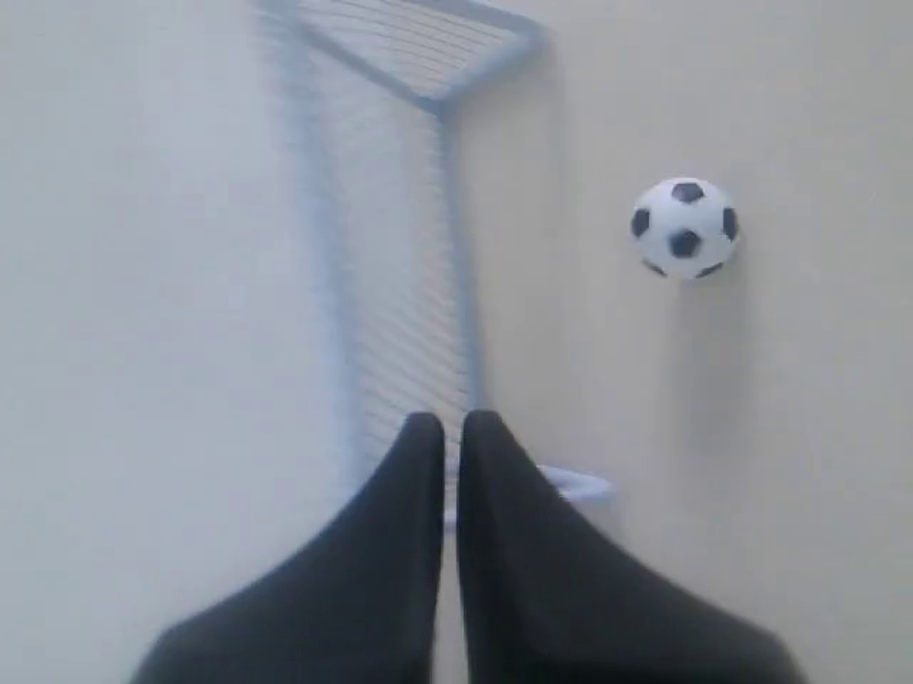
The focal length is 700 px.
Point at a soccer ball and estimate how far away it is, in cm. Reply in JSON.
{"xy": [682, 221], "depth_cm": 26.2}
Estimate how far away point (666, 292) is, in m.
0.269
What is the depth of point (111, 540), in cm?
31.4
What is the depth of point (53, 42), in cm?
30.0
